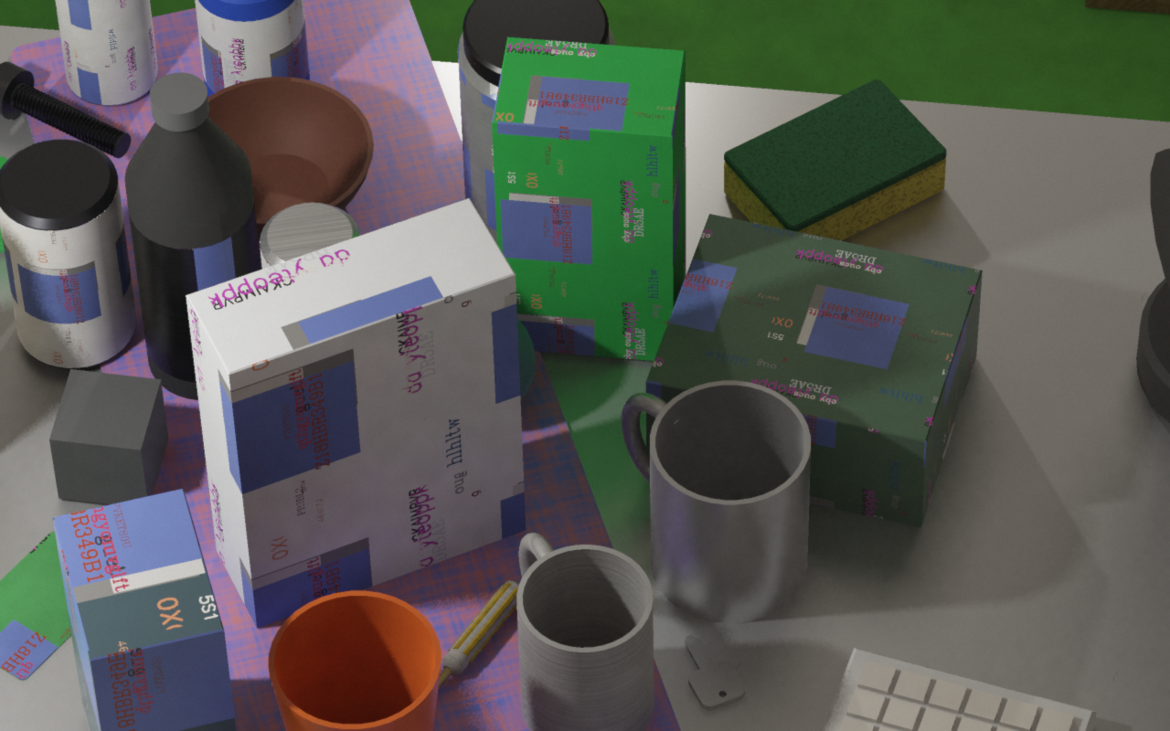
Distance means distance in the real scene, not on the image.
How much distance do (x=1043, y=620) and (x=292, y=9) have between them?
0.559 meters

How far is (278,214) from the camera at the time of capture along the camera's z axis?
2.549 meters

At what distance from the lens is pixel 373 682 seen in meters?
2.450

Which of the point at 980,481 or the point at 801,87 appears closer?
the point at 980,481

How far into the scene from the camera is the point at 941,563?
2.563 m

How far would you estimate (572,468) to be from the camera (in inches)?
102.61

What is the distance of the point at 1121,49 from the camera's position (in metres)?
4.087

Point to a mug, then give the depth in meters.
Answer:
(725, 497), 2.586 meters

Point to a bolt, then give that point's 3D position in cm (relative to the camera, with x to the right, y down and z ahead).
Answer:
[56,111], at (-30.1, -14.5, 275.6)

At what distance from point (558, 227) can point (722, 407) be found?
138mm

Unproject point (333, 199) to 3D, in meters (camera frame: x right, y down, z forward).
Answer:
(-0.142, -0.094, 2.727)

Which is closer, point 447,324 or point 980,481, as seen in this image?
point 447,324

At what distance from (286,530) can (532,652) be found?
151 mm

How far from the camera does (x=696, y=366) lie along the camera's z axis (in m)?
2.559

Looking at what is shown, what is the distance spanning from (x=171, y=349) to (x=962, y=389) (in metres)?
0.430

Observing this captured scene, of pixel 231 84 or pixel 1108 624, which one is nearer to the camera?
pixel 1108 624

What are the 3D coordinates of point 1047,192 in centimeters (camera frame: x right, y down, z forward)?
(26.1, -9.8, 273.5)

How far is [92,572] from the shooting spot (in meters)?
2.362

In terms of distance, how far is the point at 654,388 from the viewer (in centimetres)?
255.5
